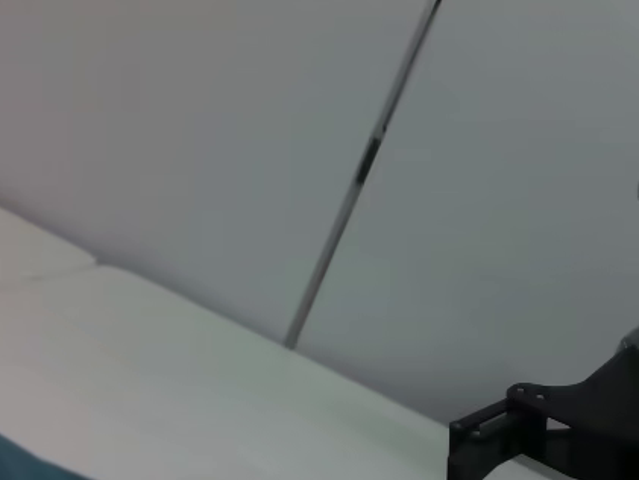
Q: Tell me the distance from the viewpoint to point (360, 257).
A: Seen from the camera, point (360, 257) lies at a depth of 0.822 m.
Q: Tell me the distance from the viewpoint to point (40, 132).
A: Seen from the camera, point (40, 132) lies at a depth of 0.888 m.
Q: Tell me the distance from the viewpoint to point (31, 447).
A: Seen from the camera, point (31, 447) lies at a depth of 0.501 m.
